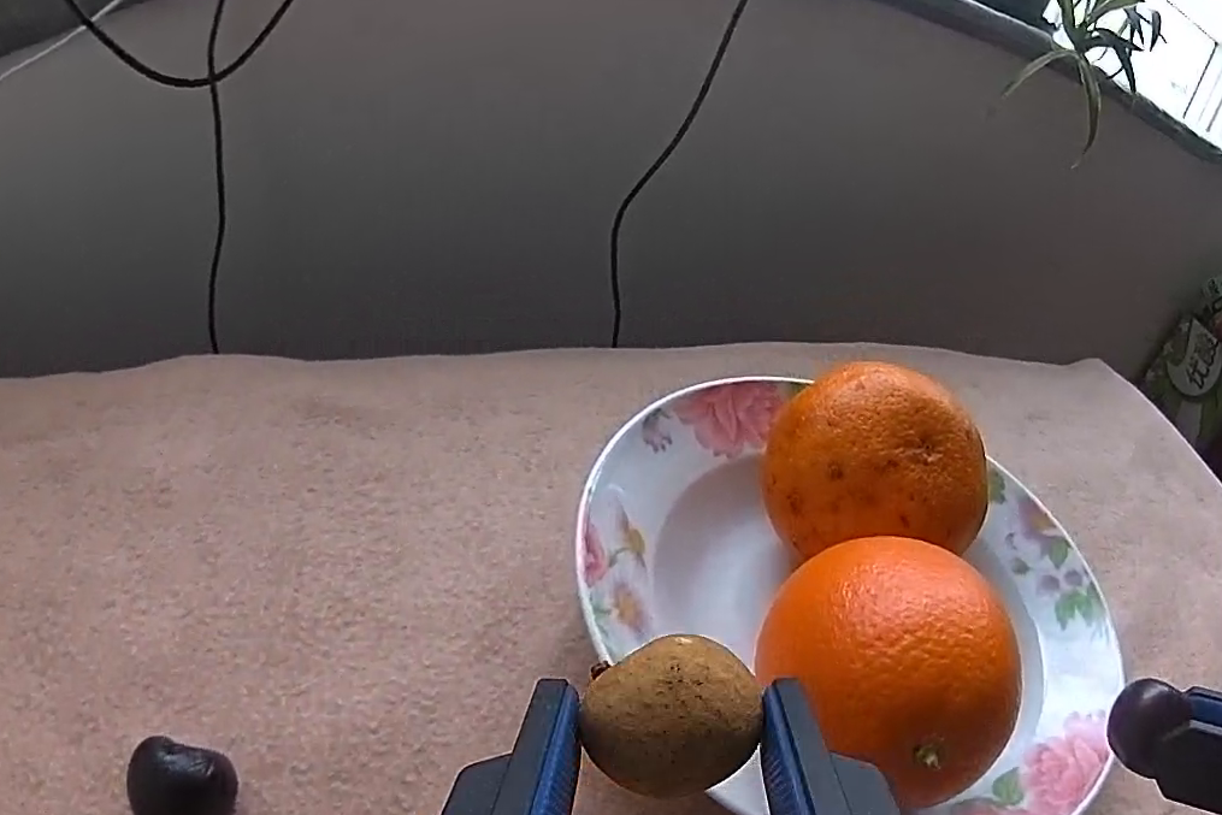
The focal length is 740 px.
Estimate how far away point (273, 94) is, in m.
0.284
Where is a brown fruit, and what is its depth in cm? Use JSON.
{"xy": [671, 713], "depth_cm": 11.0}
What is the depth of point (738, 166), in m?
0.412
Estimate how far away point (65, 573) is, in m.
0.167
